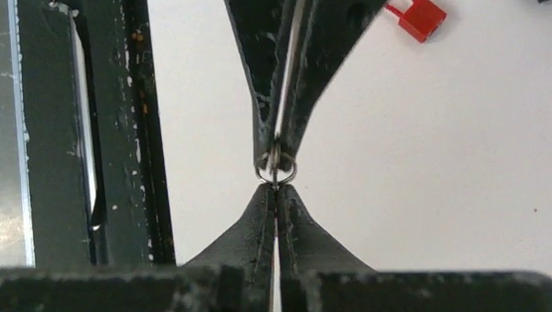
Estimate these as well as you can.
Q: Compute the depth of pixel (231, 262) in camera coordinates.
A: 0.083 m
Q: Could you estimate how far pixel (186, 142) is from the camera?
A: 0.427 m
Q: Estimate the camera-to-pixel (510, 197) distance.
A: 0.386 m
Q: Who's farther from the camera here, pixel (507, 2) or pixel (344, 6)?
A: Pixel (507, 2)
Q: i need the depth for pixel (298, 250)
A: 0.089 m
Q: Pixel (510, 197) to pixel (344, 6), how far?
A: 0.353 m
